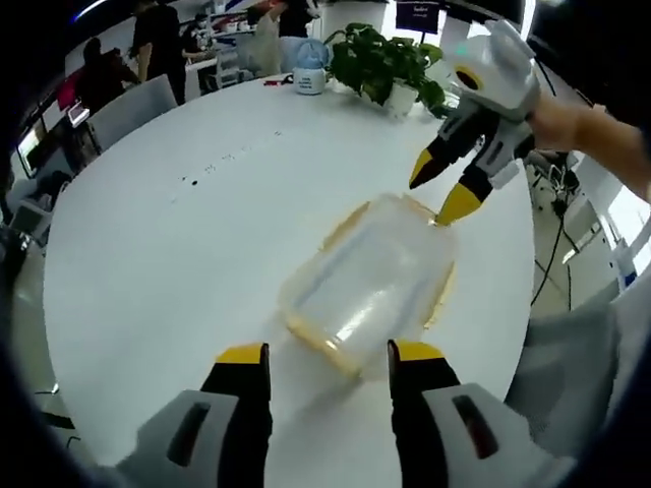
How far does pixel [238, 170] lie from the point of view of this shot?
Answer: Approximately 33.3 cm
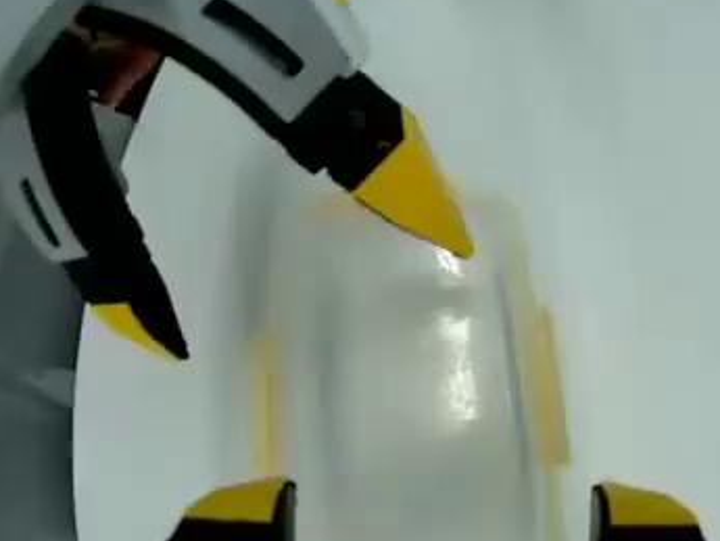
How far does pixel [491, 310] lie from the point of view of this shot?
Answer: Approximately 22.8 cm
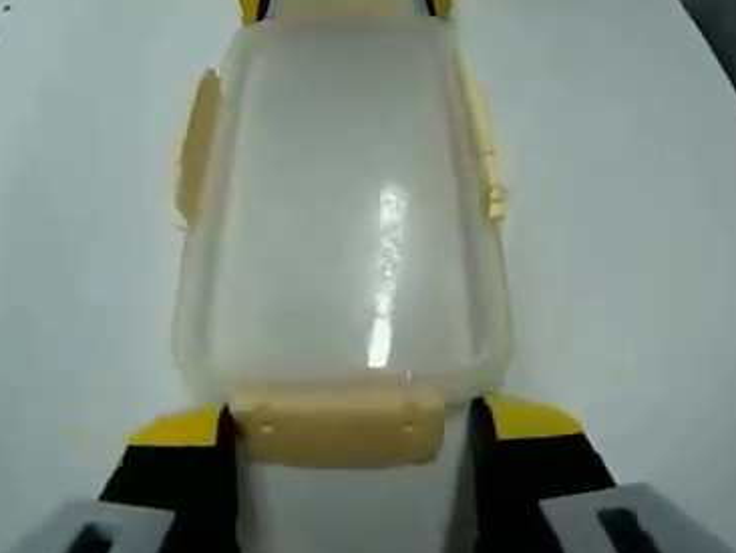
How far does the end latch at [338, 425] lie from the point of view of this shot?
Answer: Approximately 11.5 cm
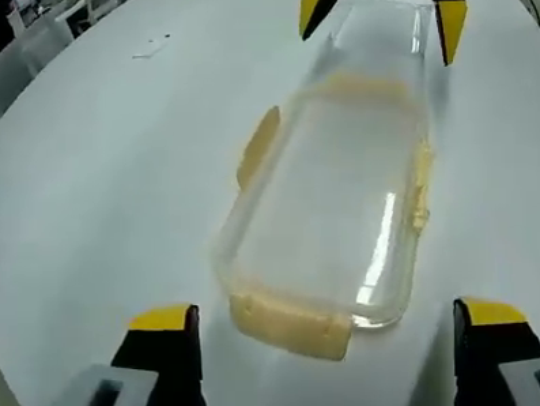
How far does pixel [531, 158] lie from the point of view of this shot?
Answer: Approximately 14.9 cm
